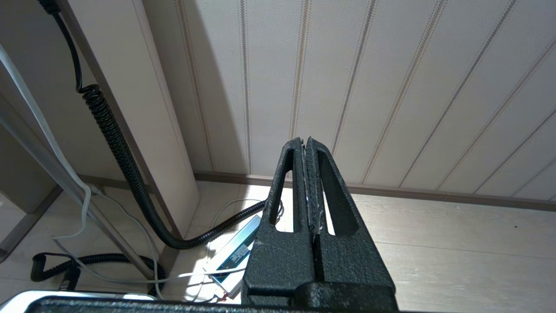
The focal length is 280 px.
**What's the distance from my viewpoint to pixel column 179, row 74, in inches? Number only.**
26.8

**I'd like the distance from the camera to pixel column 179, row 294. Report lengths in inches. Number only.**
27.7

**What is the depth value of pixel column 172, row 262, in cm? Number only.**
77.2

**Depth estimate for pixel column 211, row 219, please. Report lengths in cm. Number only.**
88.1

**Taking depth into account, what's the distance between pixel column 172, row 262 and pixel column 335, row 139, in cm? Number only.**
56.9

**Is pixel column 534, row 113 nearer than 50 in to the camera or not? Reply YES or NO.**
YES

